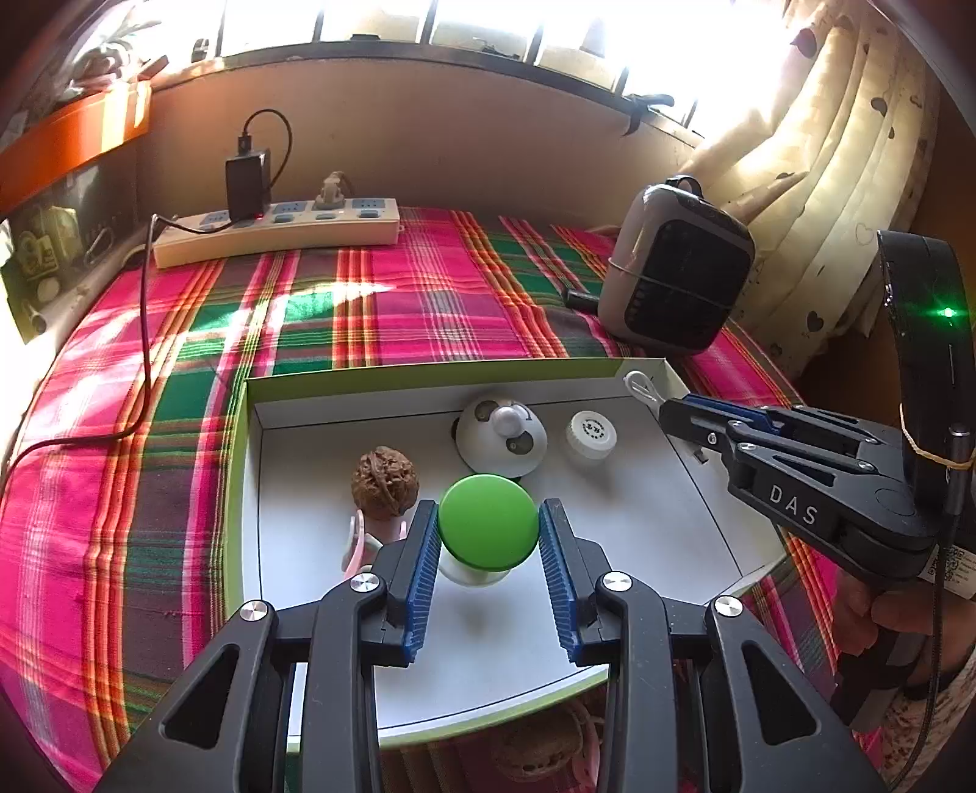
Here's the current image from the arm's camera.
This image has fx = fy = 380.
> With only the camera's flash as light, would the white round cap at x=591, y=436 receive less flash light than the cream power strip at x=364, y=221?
no
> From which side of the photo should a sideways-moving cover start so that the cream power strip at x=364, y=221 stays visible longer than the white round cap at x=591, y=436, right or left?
right
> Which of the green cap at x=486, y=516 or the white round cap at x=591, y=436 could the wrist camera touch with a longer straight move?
the white round cap
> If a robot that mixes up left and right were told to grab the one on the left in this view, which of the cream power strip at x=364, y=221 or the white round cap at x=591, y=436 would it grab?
the white round cap
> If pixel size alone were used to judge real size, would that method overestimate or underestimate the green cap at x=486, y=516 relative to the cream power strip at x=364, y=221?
overestimate
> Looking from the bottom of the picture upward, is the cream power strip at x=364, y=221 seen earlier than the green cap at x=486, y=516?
no
